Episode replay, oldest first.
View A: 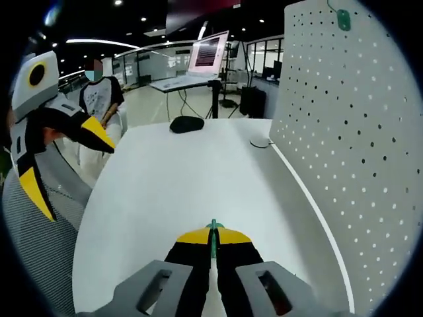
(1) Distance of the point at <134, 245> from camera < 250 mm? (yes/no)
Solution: Yes
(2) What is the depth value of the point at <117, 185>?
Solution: 226 mm
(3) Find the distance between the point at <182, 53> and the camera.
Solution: 4152 mm
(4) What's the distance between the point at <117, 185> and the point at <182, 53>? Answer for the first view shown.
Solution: 5998 mm
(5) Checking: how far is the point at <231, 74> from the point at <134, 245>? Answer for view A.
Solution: 4913 mm
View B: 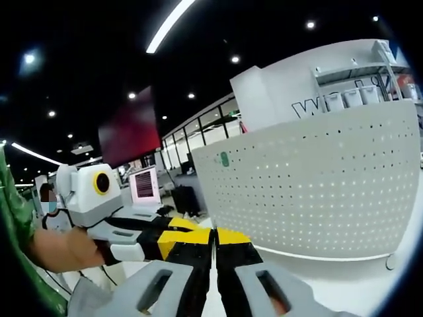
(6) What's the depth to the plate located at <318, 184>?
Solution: 230 mm
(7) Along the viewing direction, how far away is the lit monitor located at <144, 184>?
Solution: 815 mm
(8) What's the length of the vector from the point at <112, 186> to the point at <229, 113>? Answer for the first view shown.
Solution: 2732 mm
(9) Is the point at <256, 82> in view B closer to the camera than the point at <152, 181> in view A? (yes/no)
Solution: No
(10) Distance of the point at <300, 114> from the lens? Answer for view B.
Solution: 2093 mm
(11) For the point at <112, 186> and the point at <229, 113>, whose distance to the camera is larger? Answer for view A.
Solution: The point at <229, 113>
